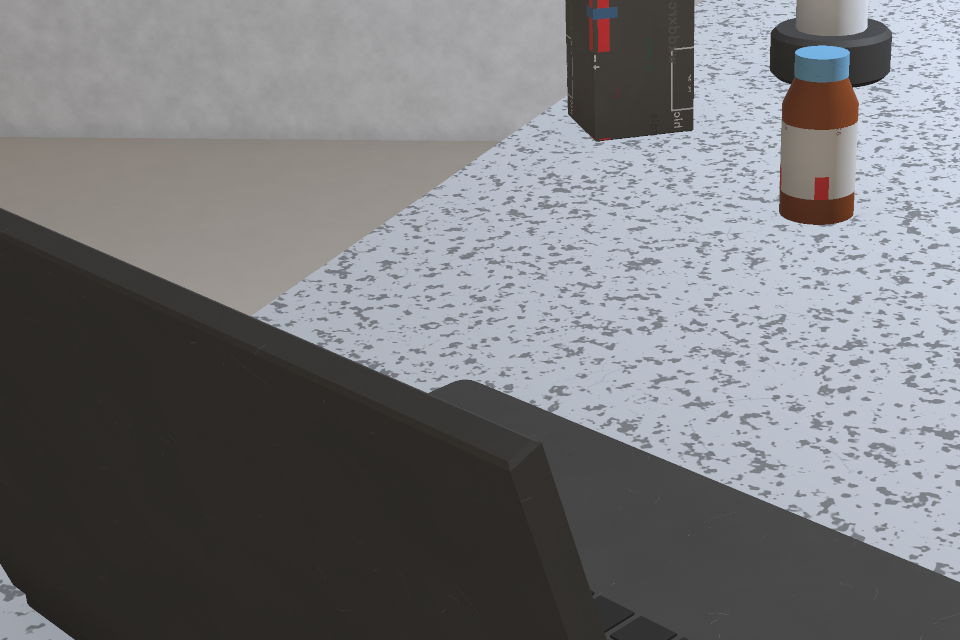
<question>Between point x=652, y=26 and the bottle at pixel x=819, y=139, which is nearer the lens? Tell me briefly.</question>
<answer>The bottle at pixel x=819, y=139, it seems.</answer>
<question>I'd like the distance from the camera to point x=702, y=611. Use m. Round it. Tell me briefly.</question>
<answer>It's about 0.58 meters away.</answer>
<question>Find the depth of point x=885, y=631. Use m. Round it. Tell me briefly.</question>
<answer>That's 0.57 meters.</answer>
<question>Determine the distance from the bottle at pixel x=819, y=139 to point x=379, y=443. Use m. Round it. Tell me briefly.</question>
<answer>approx 0.67 meters</answer>
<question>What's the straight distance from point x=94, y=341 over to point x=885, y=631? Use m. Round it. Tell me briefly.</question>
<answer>That's roughly 0.30 meters.</answer>
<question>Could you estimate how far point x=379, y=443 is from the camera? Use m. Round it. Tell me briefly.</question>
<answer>Depth: 0.31 meters.</answer>
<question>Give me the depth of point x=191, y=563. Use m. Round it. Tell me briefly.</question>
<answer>Looks like 0.44 meters.</answer>
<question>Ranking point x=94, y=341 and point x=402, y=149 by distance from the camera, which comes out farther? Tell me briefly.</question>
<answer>Point x=402, y=149, I'd say.</answer>
